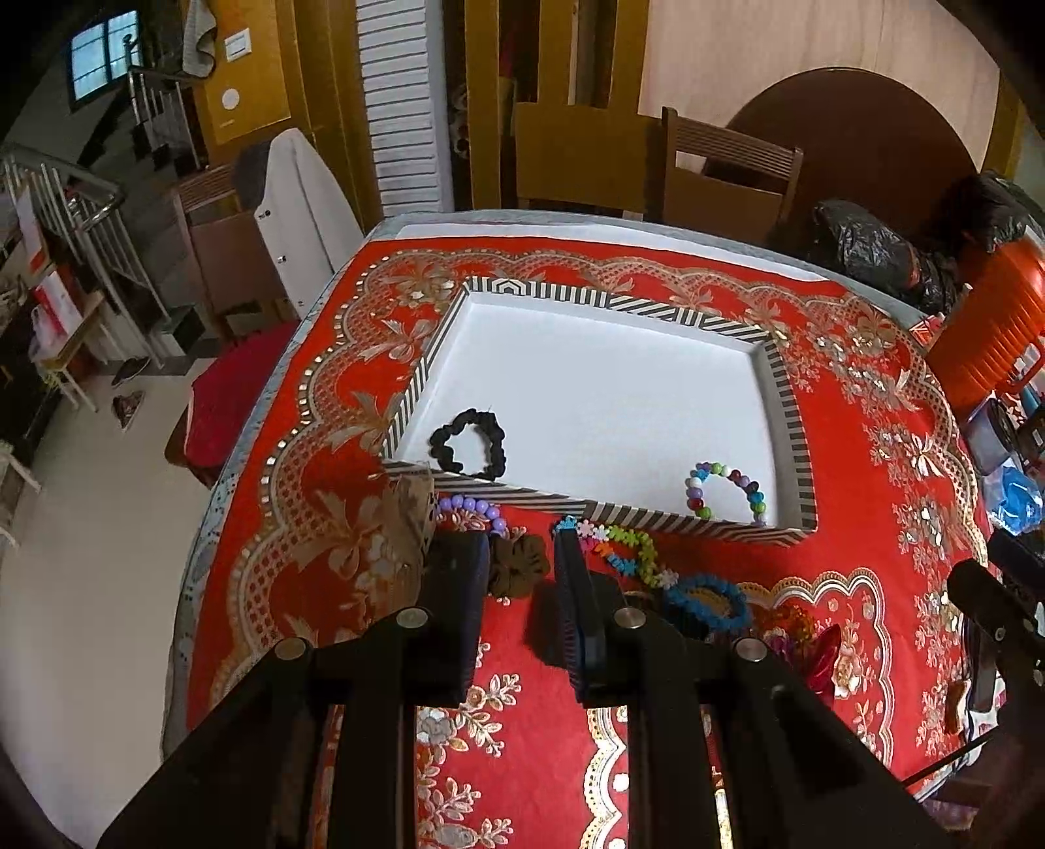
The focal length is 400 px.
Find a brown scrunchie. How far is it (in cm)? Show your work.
Position in the image: (520, 565)
Edges: (518, 598), (521, 532)
Apparent span = sqrt((521 - 518)^2 + (598 - 532)^2) = 66 px
Real span ≈ 4.4 cm
Depth = focal length * real span / apparent span = 400 * 4.4 / 66 = 26.7 cm
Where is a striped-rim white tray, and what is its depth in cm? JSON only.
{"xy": [794, 418], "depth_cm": 30.1}
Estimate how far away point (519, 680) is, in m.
0.220
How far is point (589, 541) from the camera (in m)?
0.270
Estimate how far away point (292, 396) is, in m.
0.345
